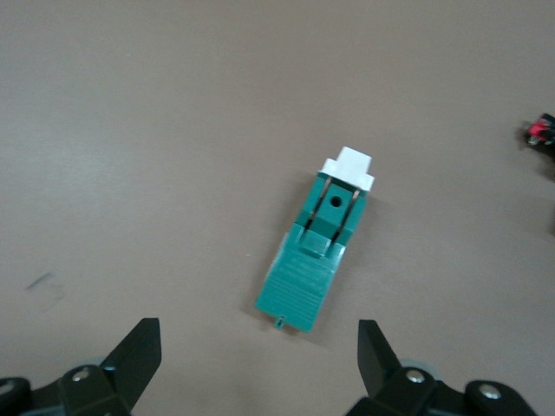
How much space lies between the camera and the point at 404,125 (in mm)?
325

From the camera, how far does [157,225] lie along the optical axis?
10.86 inches

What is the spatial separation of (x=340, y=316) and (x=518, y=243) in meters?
0.176

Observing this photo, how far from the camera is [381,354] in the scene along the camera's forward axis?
0.392ft

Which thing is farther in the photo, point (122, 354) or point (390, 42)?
point (390, 42)

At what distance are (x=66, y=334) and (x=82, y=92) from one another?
21.2 cm

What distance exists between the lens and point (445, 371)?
259 mm

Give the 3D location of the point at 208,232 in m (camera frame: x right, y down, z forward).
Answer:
(-0.059, 0.017, 0.278)

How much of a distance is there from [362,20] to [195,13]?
0.583 ft

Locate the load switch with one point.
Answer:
(321,251)

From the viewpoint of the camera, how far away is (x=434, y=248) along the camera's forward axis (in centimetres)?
28.9

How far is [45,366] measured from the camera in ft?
0.785

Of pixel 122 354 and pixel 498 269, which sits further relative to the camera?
pixel 498 269

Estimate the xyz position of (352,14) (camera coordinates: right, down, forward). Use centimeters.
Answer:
(7.8, -21.4, 36.2)

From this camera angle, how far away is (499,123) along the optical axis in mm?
334

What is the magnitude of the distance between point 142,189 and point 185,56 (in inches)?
5.60

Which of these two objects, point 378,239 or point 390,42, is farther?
point 390,42

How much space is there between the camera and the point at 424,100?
0.335 metres
